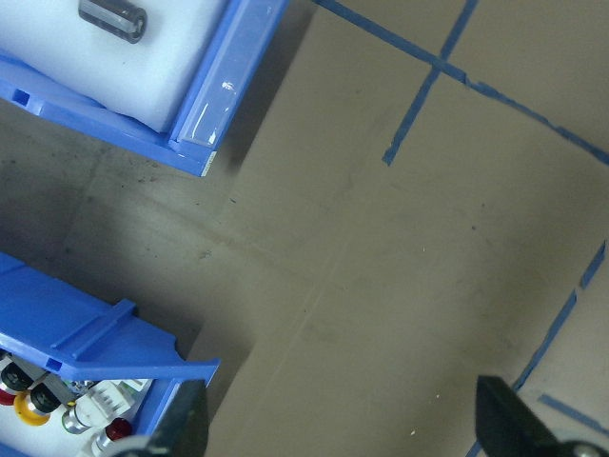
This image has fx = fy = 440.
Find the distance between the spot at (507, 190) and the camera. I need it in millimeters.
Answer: 434 millimeters.
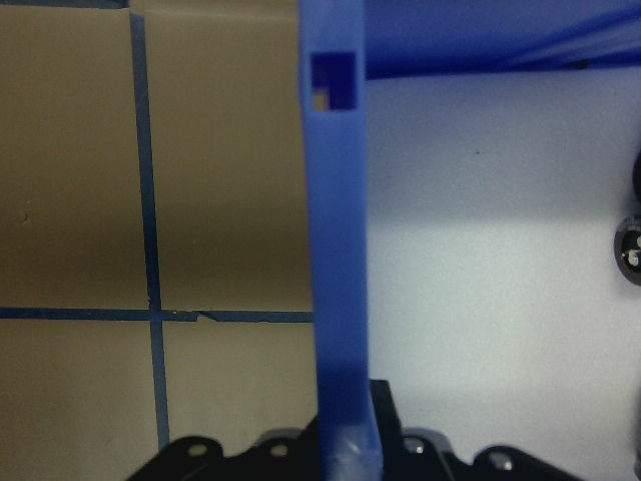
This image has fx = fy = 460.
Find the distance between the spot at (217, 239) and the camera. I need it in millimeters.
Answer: 376 millimeters.
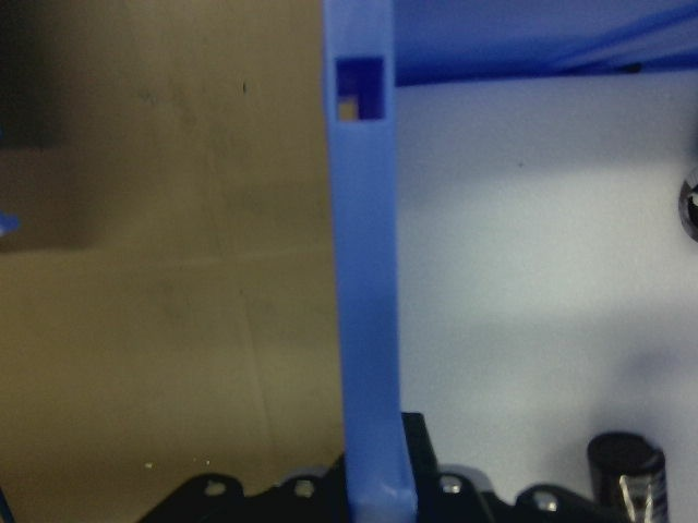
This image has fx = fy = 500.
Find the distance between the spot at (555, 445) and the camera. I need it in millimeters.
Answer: 356 millimeters.
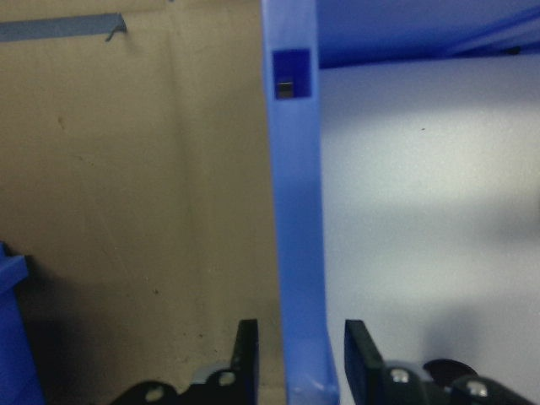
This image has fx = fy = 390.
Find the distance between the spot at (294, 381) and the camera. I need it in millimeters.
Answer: 105 millimeters.
